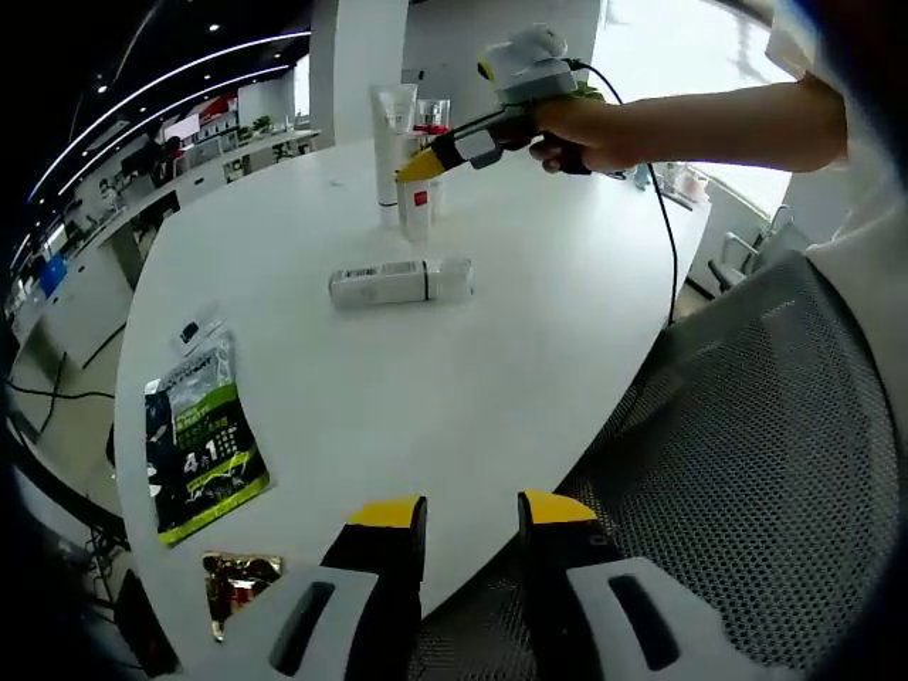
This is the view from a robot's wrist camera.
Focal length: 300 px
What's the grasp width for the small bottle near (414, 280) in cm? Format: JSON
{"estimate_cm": 3.2}
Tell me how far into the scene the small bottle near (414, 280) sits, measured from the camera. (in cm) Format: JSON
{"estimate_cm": 23.3}
